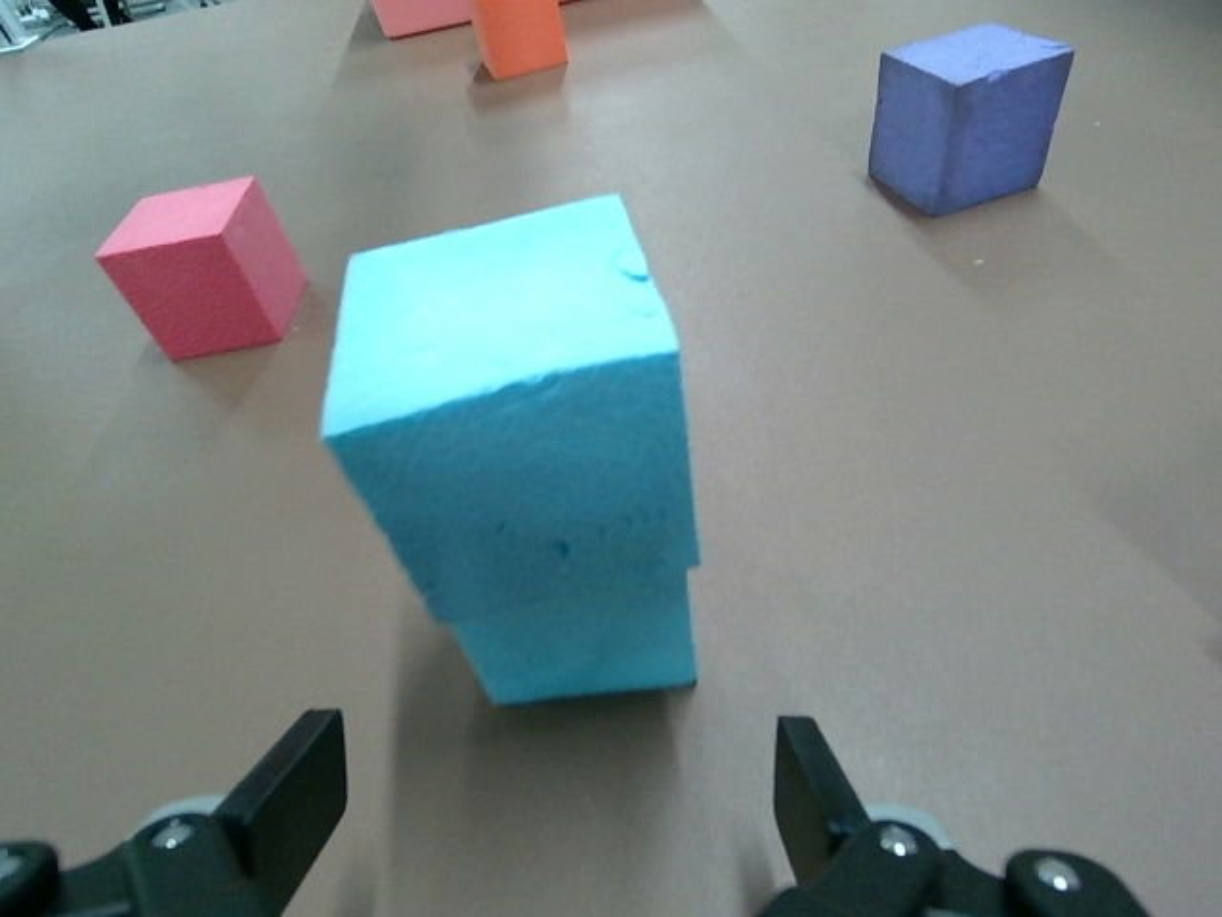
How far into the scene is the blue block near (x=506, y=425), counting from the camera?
around 0.128 metres
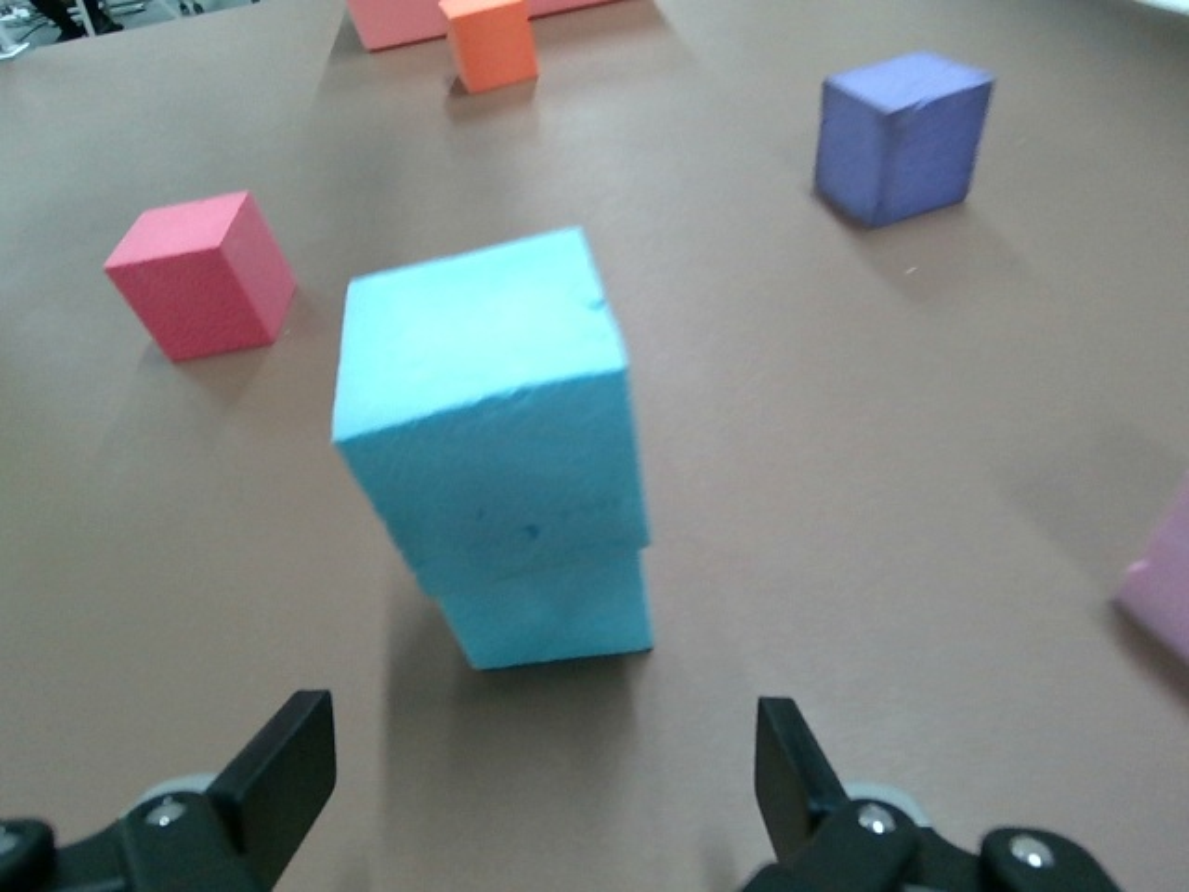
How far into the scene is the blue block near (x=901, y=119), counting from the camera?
around 0.345 metres
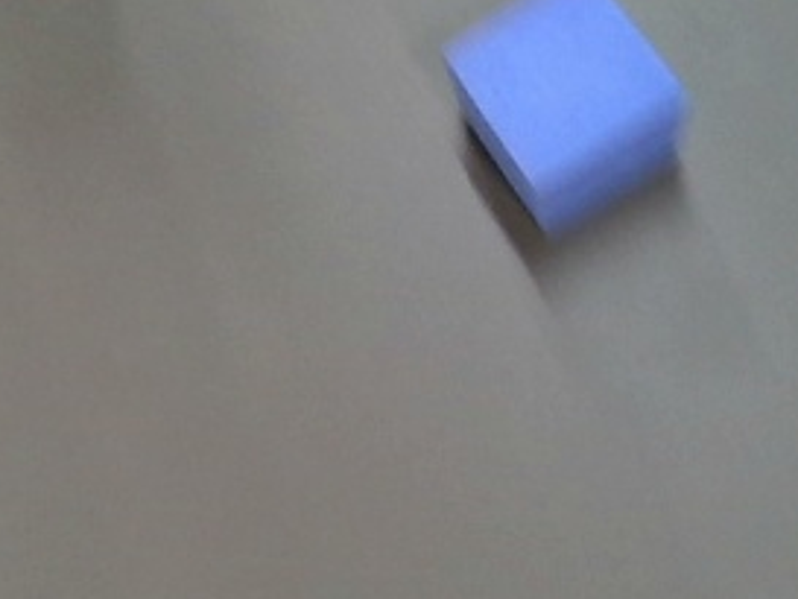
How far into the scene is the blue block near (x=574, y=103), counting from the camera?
around 0.395 metres
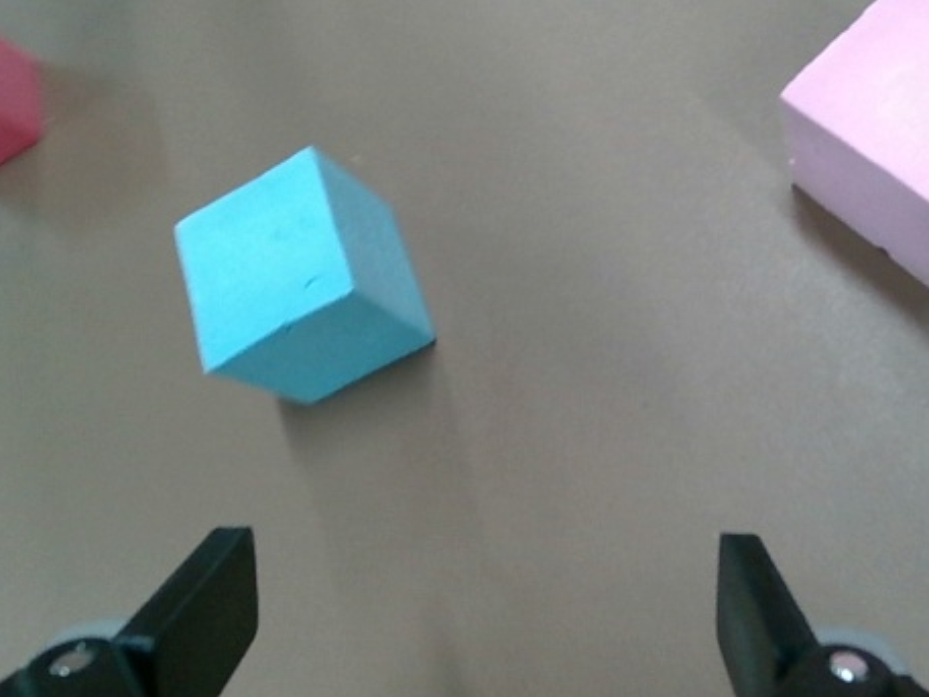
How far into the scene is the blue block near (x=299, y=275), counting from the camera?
around 0.258 metres
